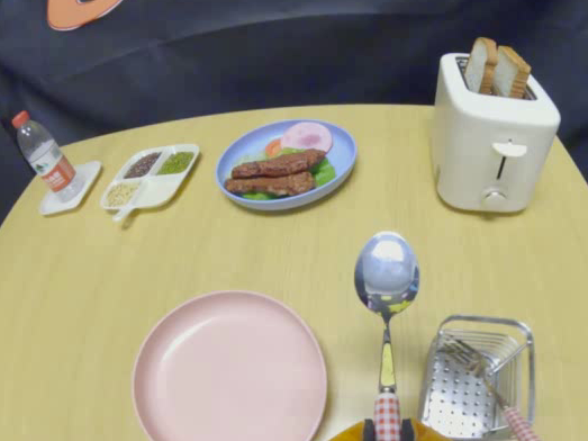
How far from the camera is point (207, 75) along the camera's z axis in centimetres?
75.4

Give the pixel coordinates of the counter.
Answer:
[54,307]

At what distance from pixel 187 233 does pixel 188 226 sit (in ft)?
0.05

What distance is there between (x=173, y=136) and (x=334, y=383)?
0.62 m

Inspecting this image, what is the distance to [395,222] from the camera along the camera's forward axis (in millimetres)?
437

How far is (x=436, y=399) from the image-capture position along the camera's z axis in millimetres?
262

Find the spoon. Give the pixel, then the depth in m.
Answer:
(387,307), 0.184 m

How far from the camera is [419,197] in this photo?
46.2cm

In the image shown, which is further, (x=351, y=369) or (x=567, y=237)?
(x=567, y=237)

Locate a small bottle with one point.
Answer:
(43,153)

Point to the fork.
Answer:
(515, 420)

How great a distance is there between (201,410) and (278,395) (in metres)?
0.08

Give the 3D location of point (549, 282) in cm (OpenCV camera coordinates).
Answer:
(28.4, 7.5, 32.8)

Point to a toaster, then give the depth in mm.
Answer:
(492, 145), 336 mm

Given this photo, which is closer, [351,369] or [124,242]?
[351,369]

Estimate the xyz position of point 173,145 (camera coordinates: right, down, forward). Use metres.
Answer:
(-0.233, -0.163, 0.642)

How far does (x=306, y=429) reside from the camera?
26.2 cm

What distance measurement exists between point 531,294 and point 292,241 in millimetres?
287

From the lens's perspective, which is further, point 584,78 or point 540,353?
point 584,78

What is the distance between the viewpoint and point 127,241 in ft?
1.65

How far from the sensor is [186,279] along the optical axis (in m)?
0.43

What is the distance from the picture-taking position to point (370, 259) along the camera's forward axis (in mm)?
192

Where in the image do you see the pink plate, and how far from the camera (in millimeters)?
(229, 384), 315 millimeters
